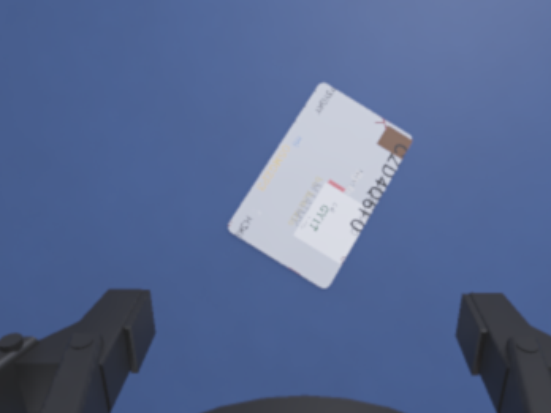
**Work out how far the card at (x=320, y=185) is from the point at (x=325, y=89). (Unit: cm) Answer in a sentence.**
The 3D distance between the card at (x=320, y=185) and the point at (x=325, y=89) comes to 5 centimetres.

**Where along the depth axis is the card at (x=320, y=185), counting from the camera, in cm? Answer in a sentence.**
Looking through the camera, the card at (x=320, y=185) is about 23 centimetres away.

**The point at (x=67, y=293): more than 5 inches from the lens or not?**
Yes

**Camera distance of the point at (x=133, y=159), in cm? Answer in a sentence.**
The point at (x=133, y=159) has a depth from the camera of 23 centimetres.

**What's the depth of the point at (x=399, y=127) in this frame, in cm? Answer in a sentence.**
The point at (x=399, y=127) has a depth from the camera of 24 centimetres.

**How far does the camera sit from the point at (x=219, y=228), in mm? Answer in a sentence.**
Measured from the camera, the point at (x=219, y=228) is 228 millimetres away.

